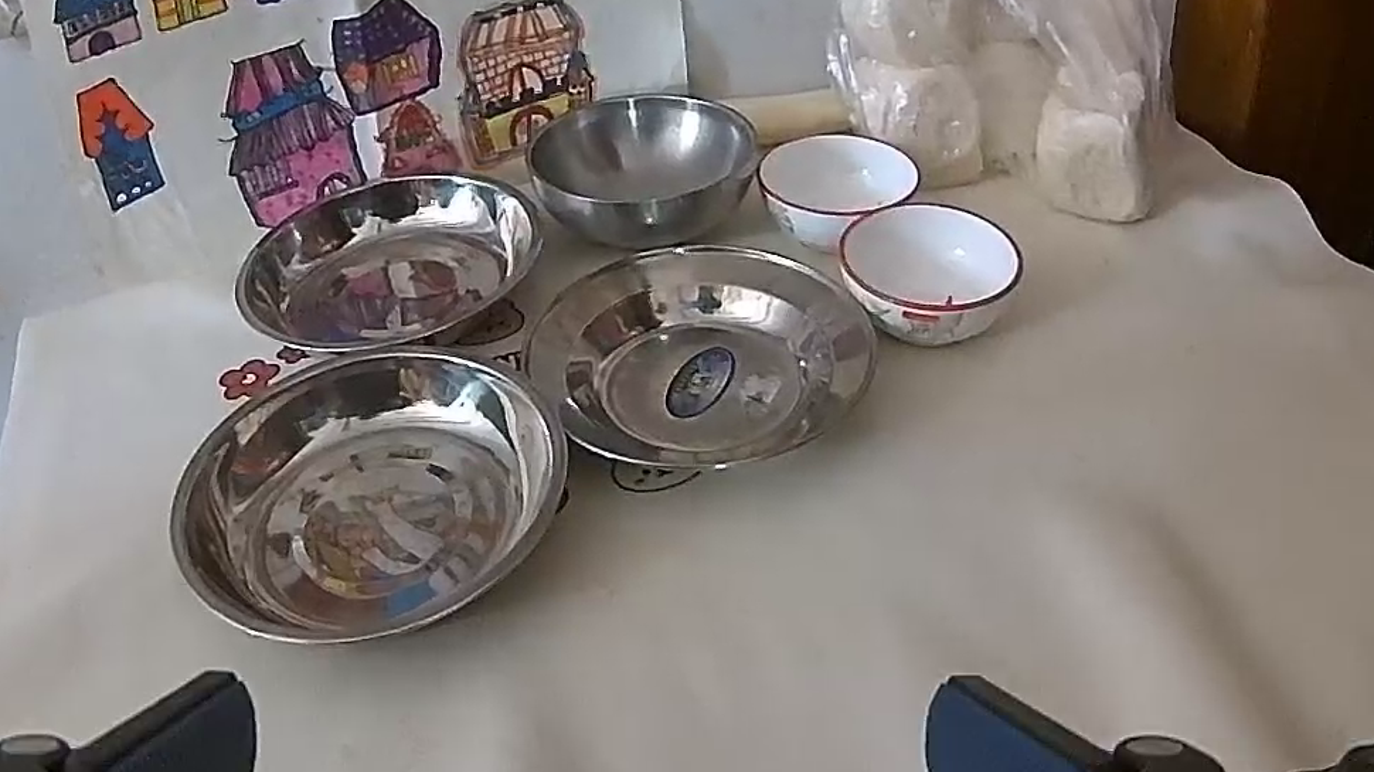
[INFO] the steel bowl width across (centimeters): 12
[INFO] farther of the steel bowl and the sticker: steel bowl
